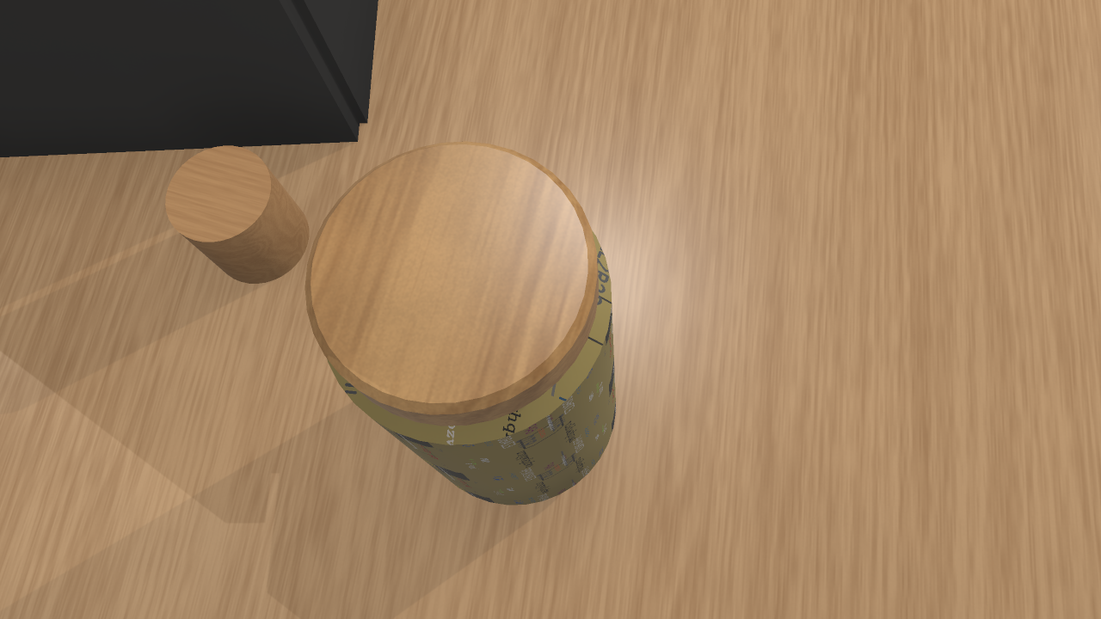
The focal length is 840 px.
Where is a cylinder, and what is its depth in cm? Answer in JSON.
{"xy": [237, 214], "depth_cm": 30.6}
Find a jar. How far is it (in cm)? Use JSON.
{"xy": [470, 317], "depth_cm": 18.4}
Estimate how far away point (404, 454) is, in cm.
31.1
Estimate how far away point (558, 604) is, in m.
0.289
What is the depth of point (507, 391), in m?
0.178
